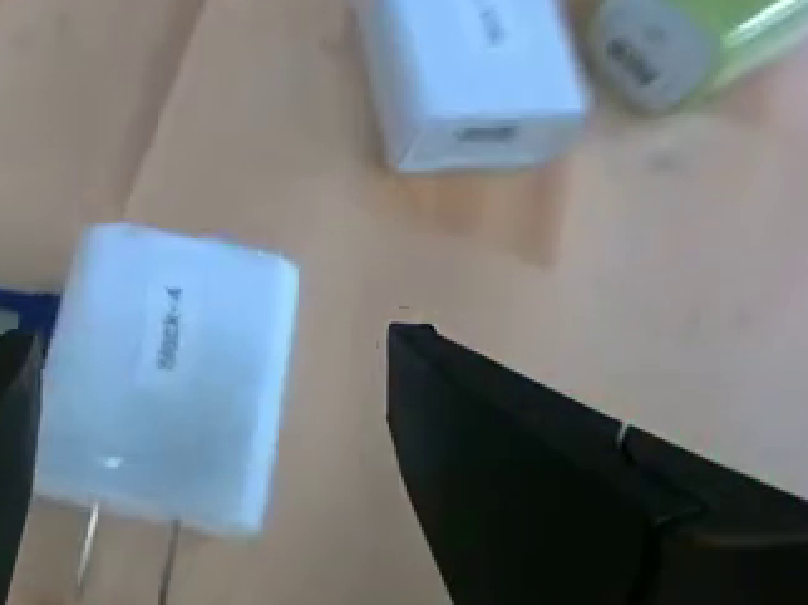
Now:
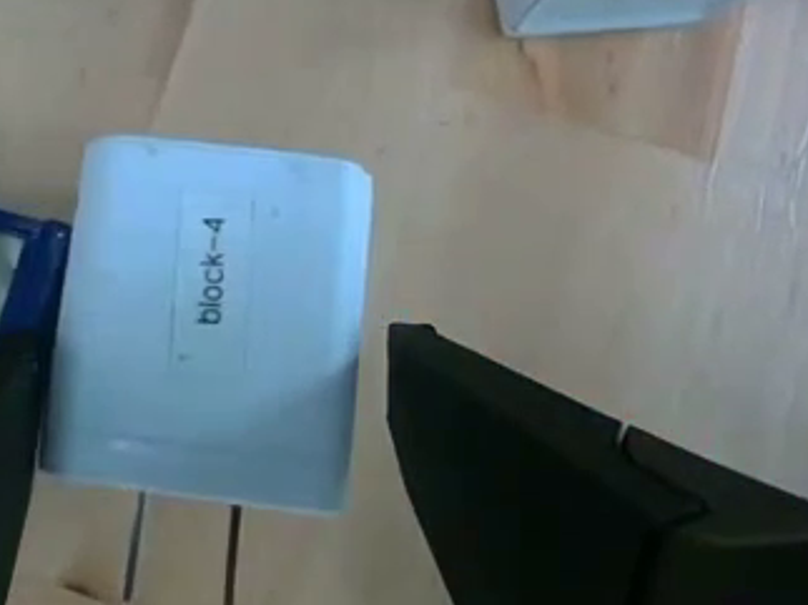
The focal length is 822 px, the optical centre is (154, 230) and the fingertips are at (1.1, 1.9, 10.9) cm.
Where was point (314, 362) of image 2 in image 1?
[248, 405]
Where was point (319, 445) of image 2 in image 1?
[250, 471]
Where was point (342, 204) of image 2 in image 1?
[275, 285]
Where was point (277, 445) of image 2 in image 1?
[217, 465]
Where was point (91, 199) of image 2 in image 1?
[81, 271]
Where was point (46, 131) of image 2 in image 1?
[31, 236]
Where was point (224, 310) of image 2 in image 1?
[178, 359]
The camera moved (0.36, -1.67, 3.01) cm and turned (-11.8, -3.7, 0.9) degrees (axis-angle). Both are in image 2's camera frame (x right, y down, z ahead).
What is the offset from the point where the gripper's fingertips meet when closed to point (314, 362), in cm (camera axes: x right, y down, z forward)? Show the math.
Same point in image 1: (248, 405)
Lens distortion: small
Corrected for the turn = (248, 405) rotated by (11.8, 3.7, -0.9) degrees = (301, 232)
Disparity in y = 232 - 362 = -130 px
Pixels from centre = 232 - 230 = 2 px
Depth = (focal length * move down - pixels from centre * move ahead) / disparity = (822 * (-1.67) - 2 * 3.01) / (-130) = (-1372.74 - 6.02) / (-130) = -1378.76 / (-130) = 10.6 cm
Right of the camera = (x - centre x) * depth / focal length = (314 - 154) * 10.6 / 822 = 2.1 cm
Down from the camera = (y - centre y) * depth / focal length = (362 - 230) * 10.6 / 822 = 1.7 cm
Offset = (right, down, depth) - fingertips = (2.1, 1.7, 10.6) - (1.1, 1.9, 10.9) = (1.0, -0.2, -0.3) cm
Would closing now pinch that exact spot? yes
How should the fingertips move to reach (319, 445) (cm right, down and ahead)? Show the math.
Same point in image 1: (250, 471)
Lens distortion: small
Corrected for the turn = (250, 471) rotated by (11.8, 3.7, -0.9) degrees = (302, 295)
Disparity in y = 295 - 445 = -150 px
Pixels from centre = 295 - 230 = 65 px
Depth = (focal length * move down - pixels from centre * move ahead) / disparity = (822 * (-1.67) - 65 * 3.01) / (-150) = (-1372.74 - 195.65) / (-150) = -1568.39 / (-150) = 10.5 cm
Right of the camera = (x - centre x) * depth / focal length = (319 - 154) * 10.5 / 822 = 2.1 cm
Down from the camera = (y - centre y) * depth / focal length = (445 - 230) * 10.5 / 822 = 2.7 cm
Offset = (right, down, depth) - fingertips = (2.1, 2.7, 10.5) - (1.1, 1.9, 10.9) = (1.0, 0.8, -0.4) cm
Would closing now pinch that exact spot? yes
